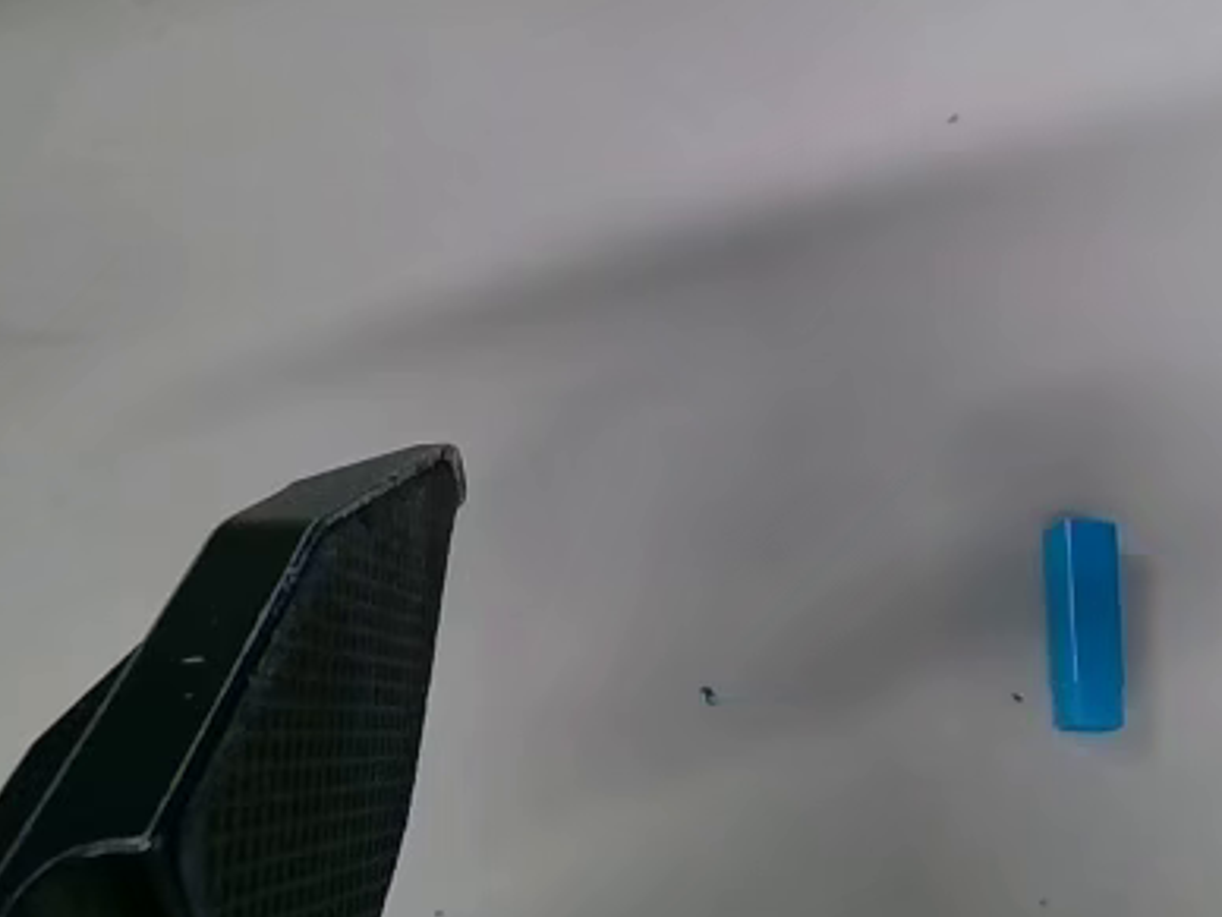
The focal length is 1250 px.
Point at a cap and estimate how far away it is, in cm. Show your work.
Pixel: (1084, 622)
Endpoints: (1081, 517), (1089, 731)
Size in pixels = √((1089 - 1081)² + (731 - 517)²) = 214 px
Real size ≈ 3.5 cm
Distance from the camera = focal length × real size / size in pixels = 1250 × 3.5 / 214 = 20.4 cm
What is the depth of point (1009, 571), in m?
0.201
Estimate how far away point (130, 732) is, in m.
0.062
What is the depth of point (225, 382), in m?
0.193
